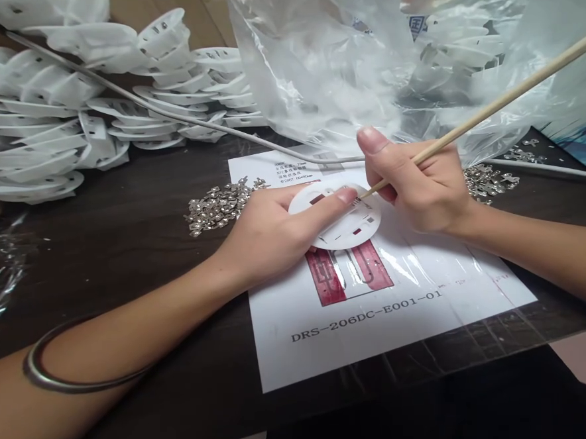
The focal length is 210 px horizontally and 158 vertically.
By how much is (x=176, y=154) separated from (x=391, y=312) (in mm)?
354

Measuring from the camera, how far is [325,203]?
0.14 m

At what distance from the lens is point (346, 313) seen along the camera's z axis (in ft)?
0.50

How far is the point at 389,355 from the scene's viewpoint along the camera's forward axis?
0.430ft

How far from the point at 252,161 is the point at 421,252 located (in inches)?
9.45

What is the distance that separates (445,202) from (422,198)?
1.6cm

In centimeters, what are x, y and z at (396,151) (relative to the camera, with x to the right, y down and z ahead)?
(5.2, -4.7, 9.6)

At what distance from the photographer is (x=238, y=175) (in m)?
0.27

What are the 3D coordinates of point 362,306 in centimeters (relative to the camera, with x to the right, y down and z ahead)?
(5.2, 8.9, 15.3)

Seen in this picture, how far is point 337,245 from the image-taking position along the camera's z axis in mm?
152

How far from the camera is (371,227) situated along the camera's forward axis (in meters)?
0.15

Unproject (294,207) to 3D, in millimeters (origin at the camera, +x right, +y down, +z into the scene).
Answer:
(2, -11, 154)

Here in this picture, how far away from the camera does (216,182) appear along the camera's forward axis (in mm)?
283

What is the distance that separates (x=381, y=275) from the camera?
160 millimetres

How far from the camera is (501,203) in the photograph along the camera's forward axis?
163mm

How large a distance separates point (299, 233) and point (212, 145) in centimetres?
26.5

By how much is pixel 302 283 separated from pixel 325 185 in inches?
4.25
